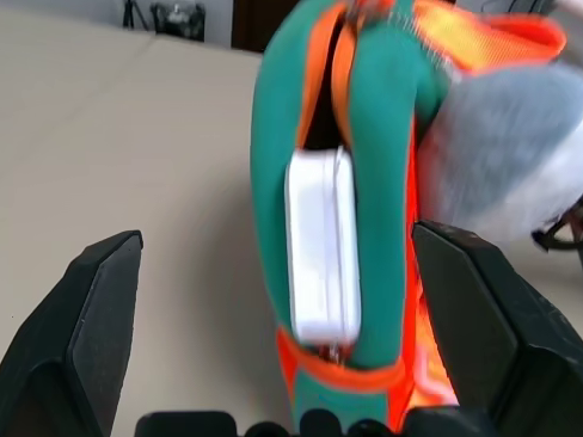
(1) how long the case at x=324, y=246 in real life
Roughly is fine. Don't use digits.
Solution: nine centimetres
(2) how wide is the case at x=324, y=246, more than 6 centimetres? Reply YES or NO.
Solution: NO
